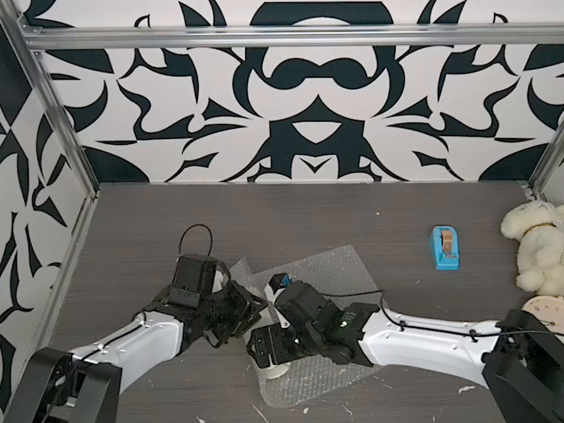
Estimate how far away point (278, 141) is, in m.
1.17
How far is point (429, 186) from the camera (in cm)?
124.4
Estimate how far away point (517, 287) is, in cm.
101.3
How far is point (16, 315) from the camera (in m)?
0.94
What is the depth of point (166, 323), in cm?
63.4
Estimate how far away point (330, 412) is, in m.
0.86
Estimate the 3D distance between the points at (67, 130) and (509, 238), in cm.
106.4
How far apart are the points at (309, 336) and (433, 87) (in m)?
0.68
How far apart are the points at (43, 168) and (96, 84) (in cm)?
22.2
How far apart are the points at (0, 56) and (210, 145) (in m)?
0.46
